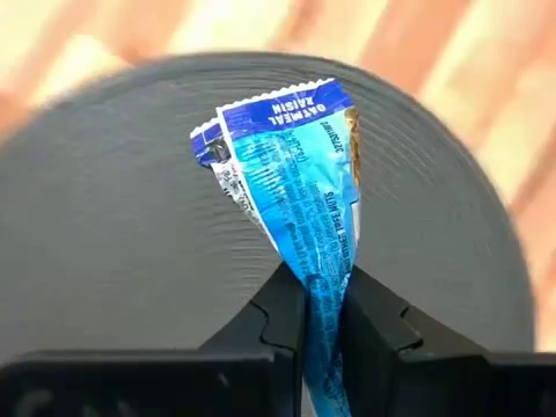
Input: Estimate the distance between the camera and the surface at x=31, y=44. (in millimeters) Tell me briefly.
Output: 193 millimeters or so.
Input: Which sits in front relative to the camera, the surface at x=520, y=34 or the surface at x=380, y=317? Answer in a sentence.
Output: The closer one is the surface at x=380, y=317.
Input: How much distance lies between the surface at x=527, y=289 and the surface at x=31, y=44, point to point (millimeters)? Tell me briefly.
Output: Approximately 314 millimeters.
